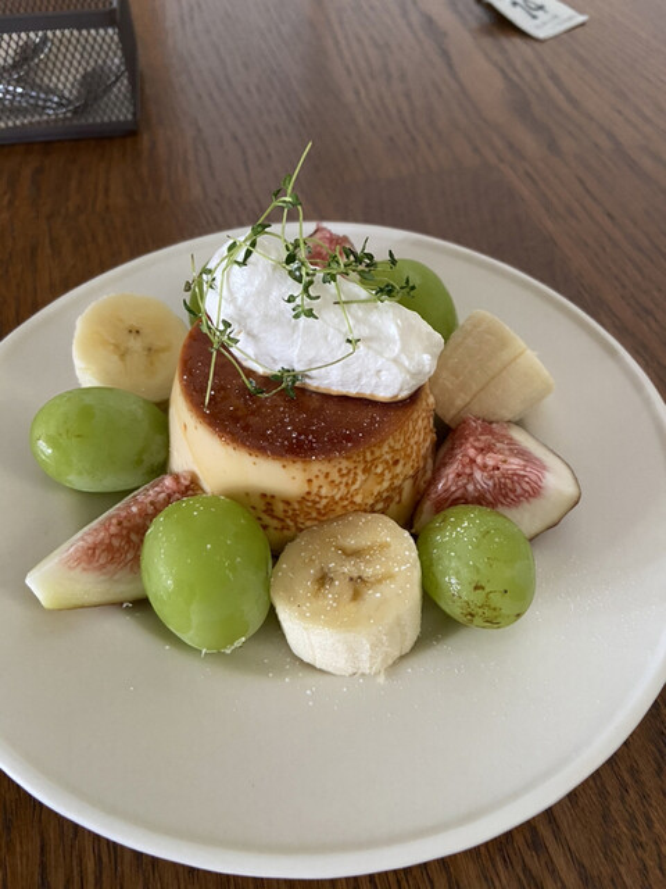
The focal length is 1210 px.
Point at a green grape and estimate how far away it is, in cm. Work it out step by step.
Position in the image: (207, 571)
Endpoints: (190, 497), (225, 650)
Size in the image = sqrt((225 - 190)**2 + (650 - 497)**2) = 157 px
True size ~ 3.4 cm
Depth = focal length * true size / size in the image = 1210 * 3.4 / 157 = 26.2 cm
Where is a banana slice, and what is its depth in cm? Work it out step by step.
Position in the image: (350, 593)
Endpoints: (337, 674), (361, 513)
Size in the image = sqrt((361 - 337)**2 + (674 - 513)**2) = 163 px
True size ~ 3.7 cm
Depth = focal length * true size / size in the image = 1210 * 3.7 / 163 = 27.5 cm
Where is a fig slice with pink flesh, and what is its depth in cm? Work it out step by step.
Position in the image: (107, 550)
Endpoints: (45, 607), (193, 474)
Size in the image = sqrt((193 - 45)**2 + (607 - 474)**2) = 199 px
True size ~ 4.7 cm
Depth = focal length * true size / size in the image = 1210 * 4.7 / 199 = 28.6 cm
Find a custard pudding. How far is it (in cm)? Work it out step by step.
Position in the image: (297, 446)
Endpoints: (169, 416), (428, 477)
Size in the image = sqrt((428 - 169)**2 + (477 - 416)**2) = 266 px
True size ~ 6.4 cm
Depth = focal length * true size / size in the image = 1210 * 6.4 / 266 = 29.1 cm
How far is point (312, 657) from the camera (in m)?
0.276
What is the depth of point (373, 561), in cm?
27.8
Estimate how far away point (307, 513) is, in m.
0.297
